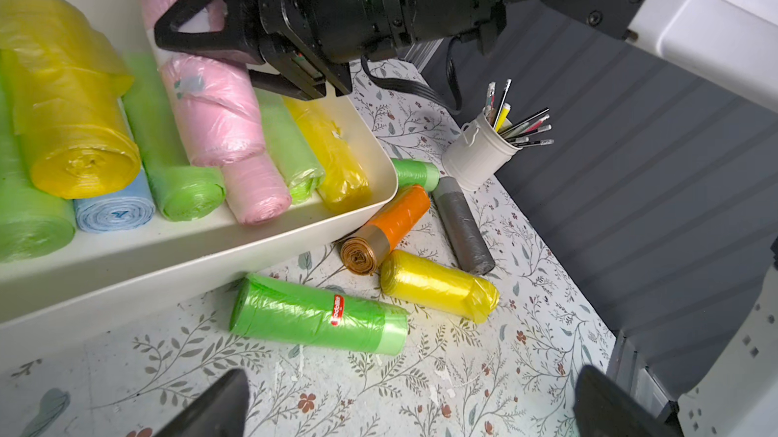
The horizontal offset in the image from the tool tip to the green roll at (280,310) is 9.7 cm left.
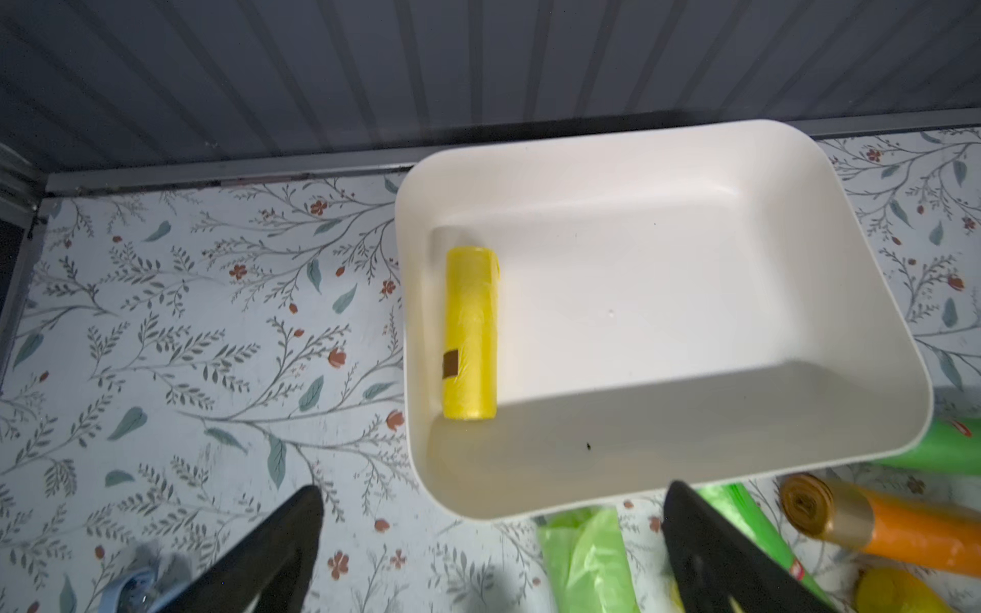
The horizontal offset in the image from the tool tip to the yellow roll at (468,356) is 1.6 cm left.
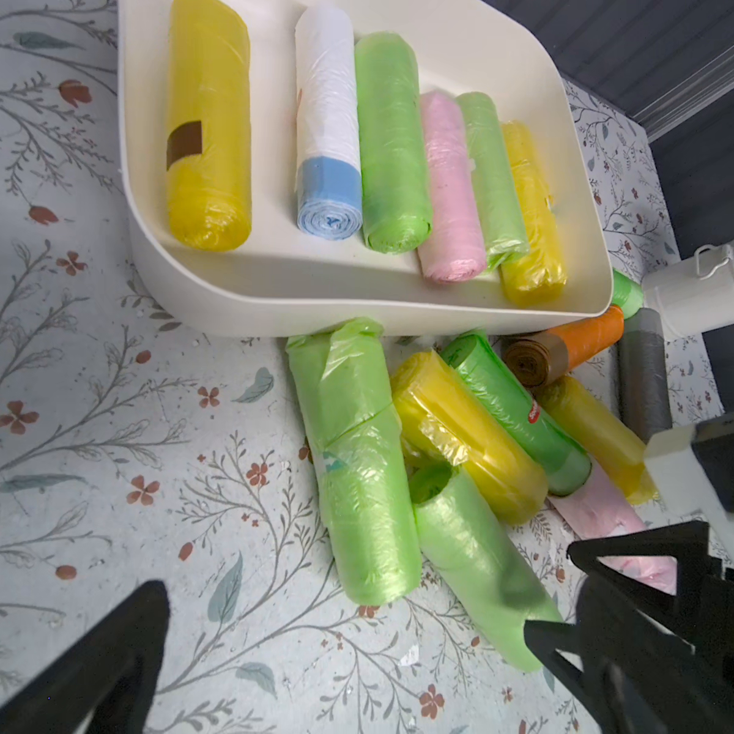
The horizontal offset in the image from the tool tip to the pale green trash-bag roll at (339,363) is 1.7 cm left.
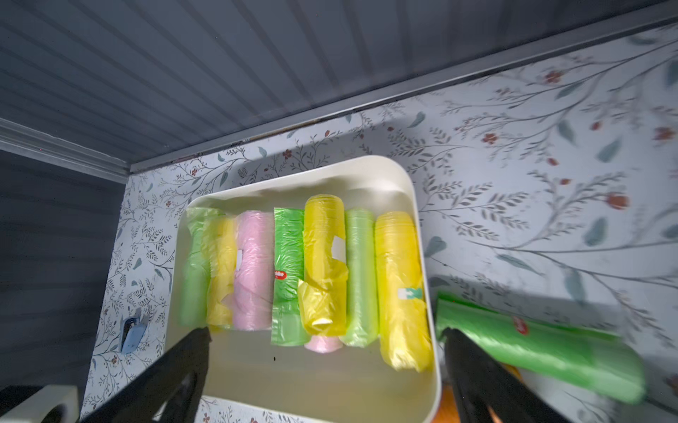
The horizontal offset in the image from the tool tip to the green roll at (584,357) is 21.5 cm right.
